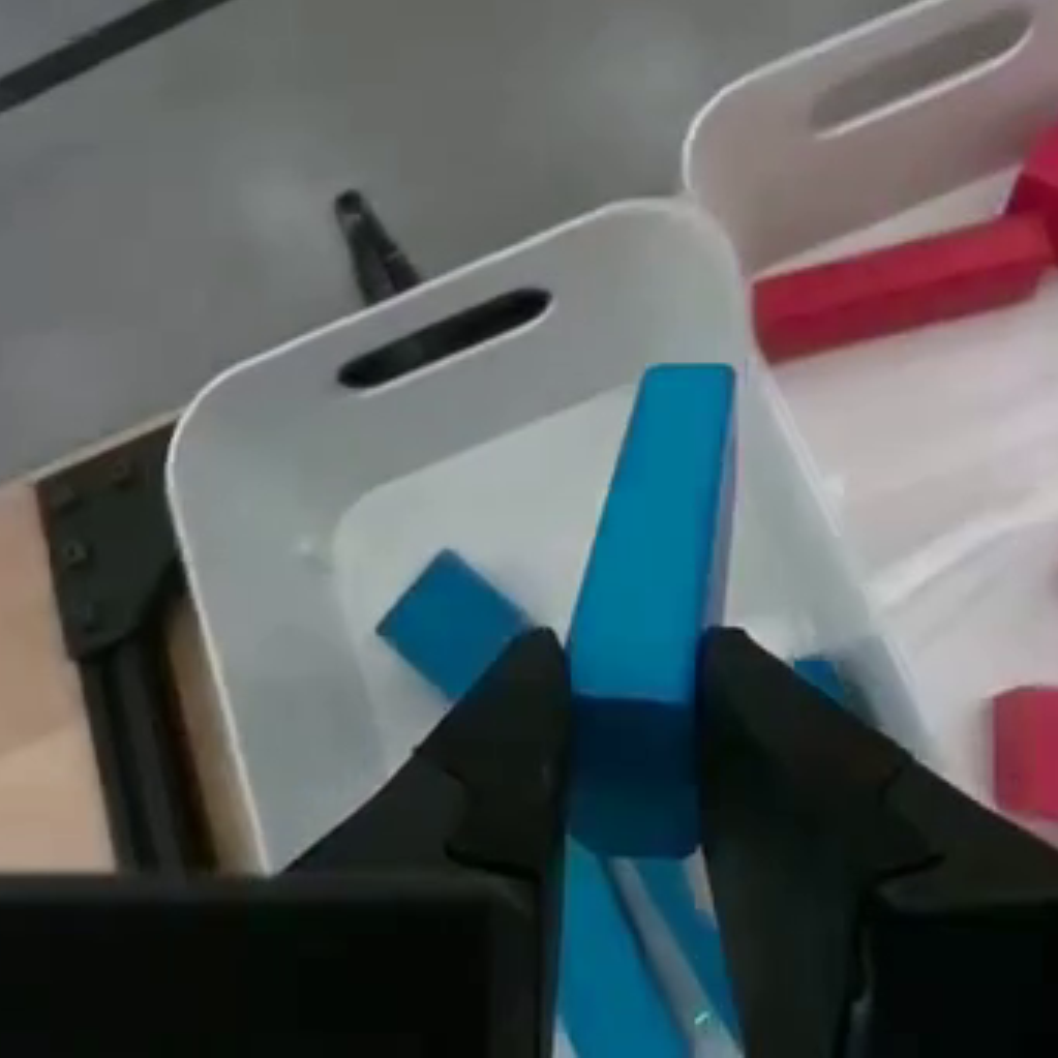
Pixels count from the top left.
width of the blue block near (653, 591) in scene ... 0.6 inches
